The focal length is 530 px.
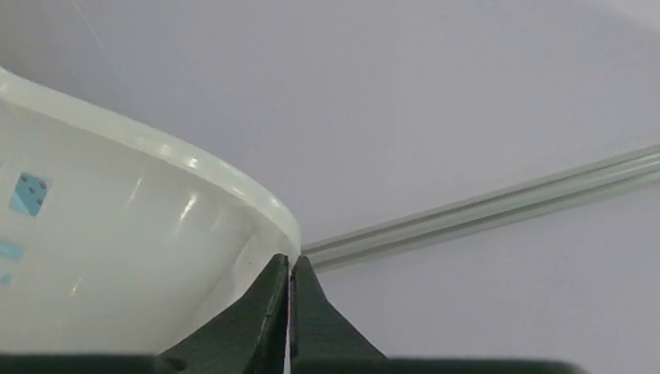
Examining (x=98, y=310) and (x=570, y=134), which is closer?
(x=98, y=310)

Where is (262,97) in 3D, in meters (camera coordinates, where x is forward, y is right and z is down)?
(0.587, -0.075, -0.098)

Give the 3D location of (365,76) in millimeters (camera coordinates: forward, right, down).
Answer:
(571, 37, -117)

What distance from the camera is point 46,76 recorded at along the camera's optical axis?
0.579 metres

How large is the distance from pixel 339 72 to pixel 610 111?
297 mm

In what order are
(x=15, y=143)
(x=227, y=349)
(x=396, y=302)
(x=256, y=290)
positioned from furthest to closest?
1. (x=396, y=302)
2. (x=15, y=143)
3. (x=256, y=290)
4. (x=227, y=349)

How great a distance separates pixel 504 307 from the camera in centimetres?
67.8

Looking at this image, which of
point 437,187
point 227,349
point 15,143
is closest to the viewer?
point 227,349

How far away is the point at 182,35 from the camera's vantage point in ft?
1.795

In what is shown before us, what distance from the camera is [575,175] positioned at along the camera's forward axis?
2.045ft

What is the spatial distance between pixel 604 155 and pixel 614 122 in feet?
0.135

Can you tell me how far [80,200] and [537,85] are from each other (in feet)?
1.666

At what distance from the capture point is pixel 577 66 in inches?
22.08

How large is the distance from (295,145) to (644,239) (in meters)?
0.419

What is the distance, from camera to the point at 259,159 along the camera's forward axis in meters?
0.635

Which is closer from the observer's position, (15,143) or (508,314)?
(15,143)

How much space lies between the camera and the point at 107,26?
543 millimetres

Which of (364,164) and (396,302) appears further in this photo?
(396,302)

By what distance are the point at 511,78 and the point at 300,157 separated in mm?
246

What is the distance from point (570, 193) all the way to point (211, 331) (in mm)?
616

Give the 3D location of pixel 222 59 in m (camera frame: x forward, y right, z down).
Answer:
(0.561, -0.114, -0.135)

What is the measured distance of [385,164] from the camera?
63.2 cm

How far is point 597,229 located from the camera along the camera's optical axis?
0.636 meters
